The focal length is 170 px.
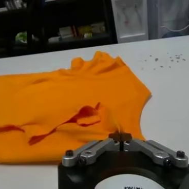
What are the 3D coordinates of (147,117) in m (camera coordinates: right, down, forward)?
(0.095, 0.041, 0.292)

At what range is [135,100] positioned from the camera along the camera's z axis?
1.086 feet

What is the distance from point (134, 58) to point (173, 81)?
0.508ft

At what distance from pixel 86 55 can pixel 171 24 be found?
1.60 meters

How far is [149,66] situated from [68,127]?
26.2 cm

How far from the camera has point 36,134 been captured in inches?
12.27

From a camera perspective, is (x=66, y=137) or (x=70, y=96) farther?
(x=70, y=96)

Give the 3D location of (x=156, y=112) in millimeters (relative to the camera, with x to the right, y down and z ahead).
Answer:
(114, 32, 296)

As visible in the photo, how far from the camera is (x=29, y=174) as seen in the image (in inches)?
10.36

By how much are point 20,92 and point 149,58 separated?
359 millimetres

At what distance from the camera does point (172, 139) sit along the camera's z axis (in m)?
0.24

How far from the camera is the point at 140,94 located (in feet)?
1.12

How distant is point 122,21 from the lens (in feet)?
5.00

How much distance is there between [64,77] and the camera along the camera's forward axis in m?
0.47

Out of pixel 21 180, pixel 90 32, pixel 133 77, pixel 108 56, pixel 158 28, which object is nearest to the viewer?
pixel 21 180

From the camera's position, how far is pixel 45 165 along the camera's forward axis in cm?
27.2

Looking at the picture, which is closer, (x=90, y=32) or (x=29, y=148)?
(x=29, y=148)

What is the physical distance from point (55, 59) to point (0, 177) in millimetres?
417

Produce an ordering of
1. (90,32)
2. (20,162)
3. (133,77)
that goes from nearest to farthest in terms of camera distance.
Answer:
(20,162) < (133,77) < (90,32)

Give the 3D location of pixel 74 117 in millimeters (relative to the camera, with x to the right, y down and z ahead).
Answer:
(-37, 43, 326)

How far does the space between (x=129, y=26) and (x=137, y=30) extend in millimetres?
84

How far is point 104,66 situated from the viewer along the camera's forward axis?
45.9 cm

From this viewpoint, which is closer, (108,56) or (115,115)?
(115,115)
